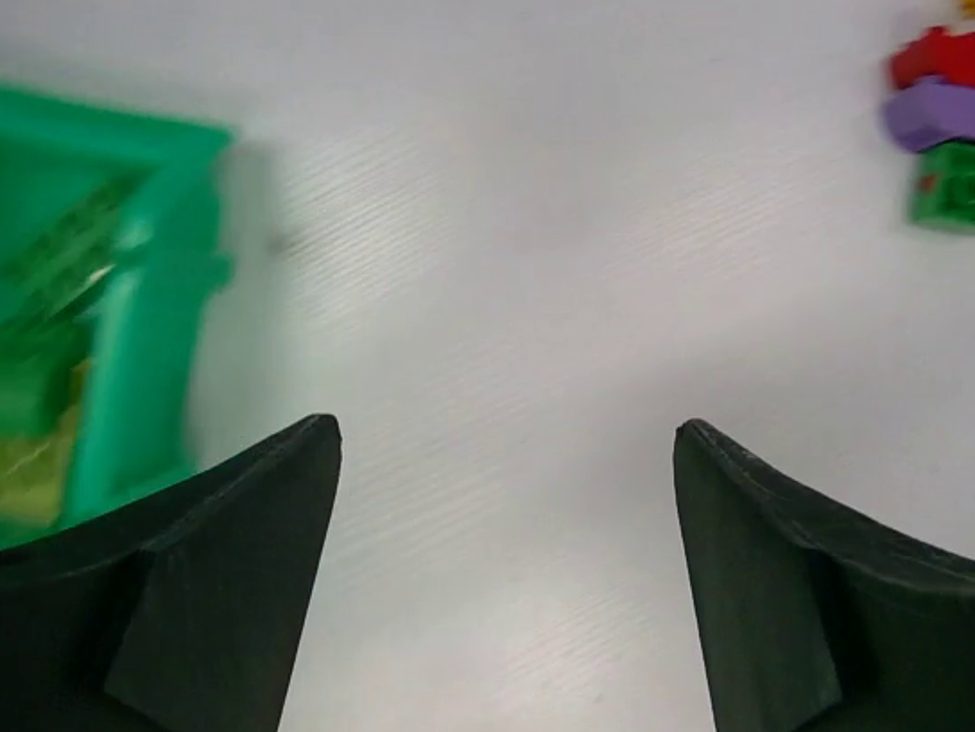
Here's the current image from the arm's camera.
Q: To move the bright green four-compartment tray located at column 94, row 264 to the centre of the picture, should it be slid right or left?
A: Right
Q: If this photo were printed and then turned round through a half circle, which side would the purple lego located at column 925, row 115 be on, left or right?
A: Left
